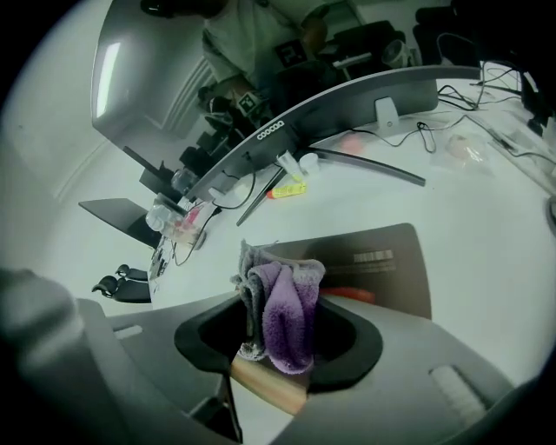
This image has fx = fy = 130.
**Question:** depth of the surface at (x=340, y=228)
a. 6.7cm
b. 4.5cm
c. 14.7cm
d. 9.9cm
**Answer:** c

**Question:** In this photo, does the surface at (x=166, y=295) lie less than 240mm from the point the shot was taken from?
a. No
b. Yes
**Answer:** a

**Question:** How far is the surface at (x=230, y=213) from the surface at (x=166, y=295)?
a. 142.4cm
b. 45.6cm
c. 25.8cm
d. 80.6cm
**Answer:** b

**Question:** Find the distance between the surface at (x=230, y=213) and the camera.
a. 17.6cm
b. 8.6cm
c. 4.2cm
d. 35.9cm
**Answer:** d

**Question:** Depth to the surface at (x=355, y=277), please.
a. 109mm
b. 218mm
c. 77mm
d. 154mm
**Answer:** a

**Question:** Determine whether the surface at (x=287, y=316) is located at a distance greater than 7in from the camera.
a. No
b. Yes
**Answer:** a

